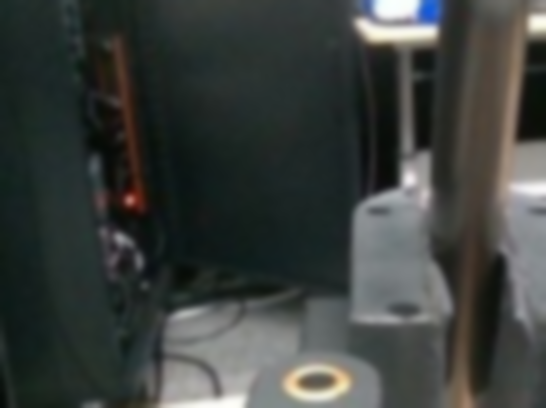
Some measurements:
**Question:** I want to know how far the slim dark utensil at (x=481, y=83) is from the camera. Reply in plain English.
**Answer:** In camera coordinates, the slim dark utensil at (x=481, y=83) has a depth of 0.3 feet.

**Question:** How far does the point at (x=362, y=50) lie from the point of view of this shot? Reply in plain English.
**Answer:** The distance between the lens and the point at (x=362, y=50) is 5.5 feet.

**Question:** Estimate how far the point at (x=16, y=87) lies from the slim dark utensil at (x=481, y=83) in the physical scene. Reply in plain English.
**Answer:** The straight-line distance between the slim dark utensil at (x=481, y=83) and the point at (x=16, y=87) is 4.5 feet.

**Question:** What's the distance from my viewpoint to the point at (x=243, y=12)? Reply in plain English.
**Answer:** Looking through the camera, the point at (x=243, y=12) is about 5.7 feet away.

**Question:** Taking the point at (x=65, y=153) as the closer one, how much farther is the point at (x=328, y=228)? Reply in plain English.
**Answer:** From the camera, the point at (x=328, y=228) is more distant than the point at (x=65, y=153) by 1.1 feet.

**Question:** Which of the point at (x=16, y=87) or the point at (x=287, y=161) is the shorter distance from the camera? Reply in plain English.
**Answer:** From the camera's viewpoint, the closer of the point at (x=16, y=87) and the point at (x=287, y=161) is the point at (x=16, y=87).

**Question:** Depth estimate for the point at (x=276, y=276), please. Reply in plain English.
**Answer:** The camera sees the point at (x=276, y=276) at a depth of 6.3 feet.

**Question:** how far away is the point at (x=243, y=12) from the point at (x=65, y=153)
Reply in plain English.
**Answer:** The distance separating the point at (x=65, y=153) and the point at (x=243, y=12) is roughly 1.7 feet.

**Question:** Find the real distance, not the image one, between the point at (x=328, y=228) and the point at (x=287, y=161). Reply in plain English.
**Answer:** The Euclidean distance from the point at (x=328, y=228) to the point at (x=287, y=161) measures 0.6 feet.

